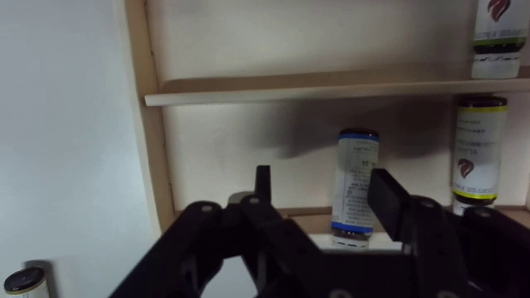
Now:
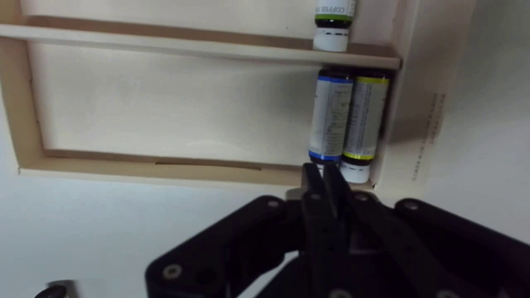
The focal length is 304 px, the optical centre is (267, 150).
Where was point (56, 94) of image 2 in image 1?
[188, 155]
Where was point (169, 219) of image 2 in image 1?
hidden
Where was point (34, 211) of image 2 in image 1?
hidden
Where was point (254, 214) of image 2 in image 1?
on the gripper
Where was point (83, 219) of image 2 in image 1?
hidden
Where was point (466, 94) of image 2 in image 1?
out of view
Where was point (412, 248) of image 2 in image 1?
on the gripper
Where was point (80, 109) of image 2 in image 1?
[211, 167]
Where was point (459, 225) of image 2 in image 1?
on the gripper
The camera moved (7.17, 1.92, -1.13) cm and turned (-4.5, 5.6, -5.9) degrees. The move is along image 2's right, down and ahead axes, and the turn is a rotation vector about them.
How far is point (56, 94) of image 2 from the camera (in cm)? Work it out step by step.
Same point in image 1: (188, 155)
Lens distortion: small
With the camera's turn undone = (188, 155) rotated by (4.5, -5.6, 5.9) degrees = (156, 121)
Disparity in x = 156 - 56 = 100 px
Pixels from centre = 156 - 267 = -111 px
Depth = (focal length · move right - pixels from centre · move ahead) / disparity = (304 · 7.17 - (-111) · (-1.13)) / 100 = (2179.68 - 125.43) / 100 = 2054.25 / 100 = 20.5 cm
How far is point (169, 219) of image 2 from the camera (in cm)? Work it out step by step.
Same point in image 1: hidden, so can't triangulate
Estimated depth ≈ 24.3 cm
